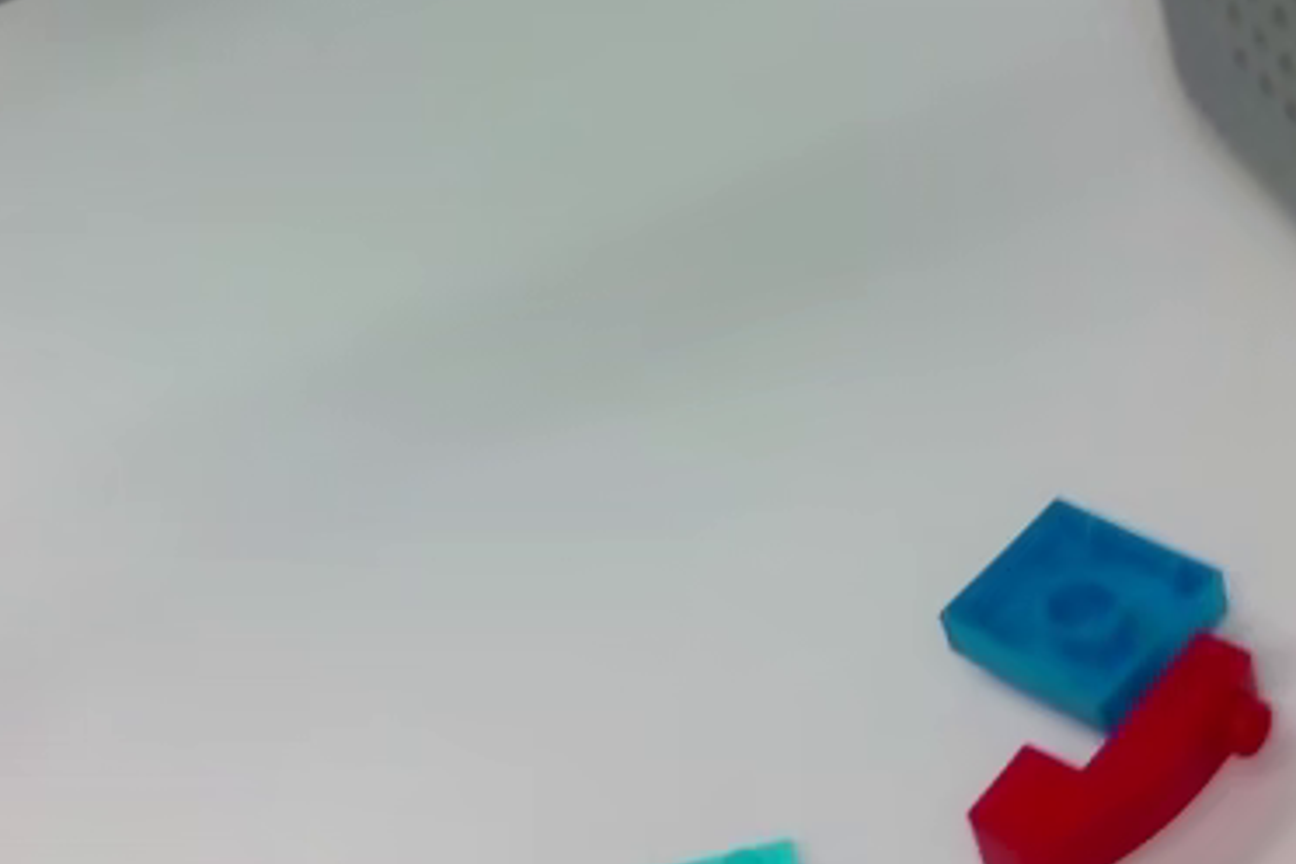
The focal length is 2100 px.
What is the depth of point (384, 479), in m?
0.448
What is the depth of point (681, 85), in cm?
52.7
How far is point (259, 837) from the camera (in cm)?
38.2
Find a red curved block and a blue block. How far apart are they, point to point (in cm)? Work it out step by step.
Red curved block: at (1053, 820), depth ≈ 31.4 cm
Blue block: at (1085, 611), depth ≈ 34.3 cm
Gap across the image ≈ 2.9 cm
Depth gap = 34.3 - 31.4 = 2.9 cm
Total distance = √(gap across the image² + depth gap²) = √(2.9² + 2.9²) = 4.1 cm
